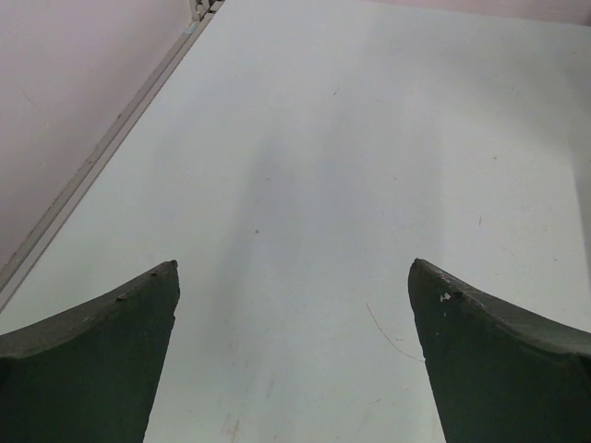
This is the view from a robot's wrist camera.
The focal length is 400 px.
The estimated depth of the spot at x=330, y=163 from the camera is 31.9cm.
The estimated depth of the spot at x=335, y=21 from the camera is 43.6cm.
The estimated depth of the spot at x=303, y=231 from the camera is 28.5cm.
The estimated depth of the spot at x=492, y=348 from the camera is 8.5cm.
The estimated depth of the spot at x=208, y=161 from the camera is 32.6cm.
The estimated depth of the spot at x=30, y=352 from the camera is 7.0cm.
